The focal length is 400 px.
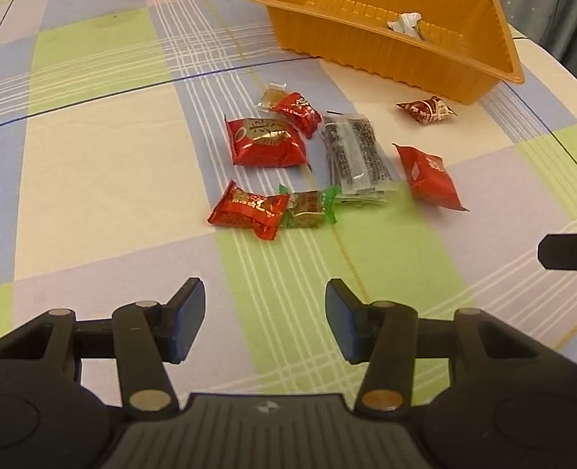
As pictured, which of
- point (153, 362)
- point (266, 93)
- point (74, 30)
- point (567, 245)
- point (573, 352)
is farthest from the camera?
point (74, 30)

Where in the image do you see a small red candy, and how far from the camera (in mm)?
[296, 107], 312 mm

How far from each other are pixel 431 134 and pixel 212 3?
321mm

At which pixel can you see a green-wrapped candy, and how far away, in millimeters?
[308, 208], 263 millimeters

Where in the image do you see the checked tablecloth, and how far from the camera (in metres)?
(91,173), 0.280 metres

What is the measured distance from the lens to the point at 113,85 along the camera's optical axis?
1.105 feet

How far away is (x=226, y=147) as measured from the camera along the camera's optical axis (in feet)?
1.01

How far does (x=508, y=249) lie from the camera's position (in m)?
0.28

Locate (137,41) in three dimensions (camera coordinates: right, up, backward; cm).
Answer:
(-16.7, 21.2, -38.1)

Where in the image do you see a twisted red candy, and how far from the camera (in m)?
(248, 208), 0.255 m

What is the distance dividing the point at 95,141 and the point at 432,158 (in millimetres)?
280

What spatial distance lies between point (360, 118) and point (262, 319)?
181 millimetres

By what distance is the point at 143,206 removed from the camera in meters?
0.27

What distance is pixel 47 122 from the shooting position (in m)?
0.30

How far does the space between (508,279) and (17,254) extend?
0.36m

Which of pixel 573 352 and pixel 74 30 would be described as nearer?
pixel 573 352

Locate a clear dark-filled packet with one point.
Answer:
[357, 157]

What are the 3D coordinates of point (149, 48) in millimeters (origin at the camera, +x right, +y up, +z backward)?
(-149, 196, -373)

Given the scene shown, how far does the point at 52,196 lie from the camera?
0.27 m

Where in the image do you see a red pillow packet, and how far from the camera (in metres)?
(265, 141), 0.274 metres

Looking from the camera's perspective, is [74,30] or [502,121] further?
[74,30]

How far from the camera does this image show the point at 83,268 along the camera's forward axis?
0.24m

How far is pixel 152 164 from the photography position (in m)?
0.29
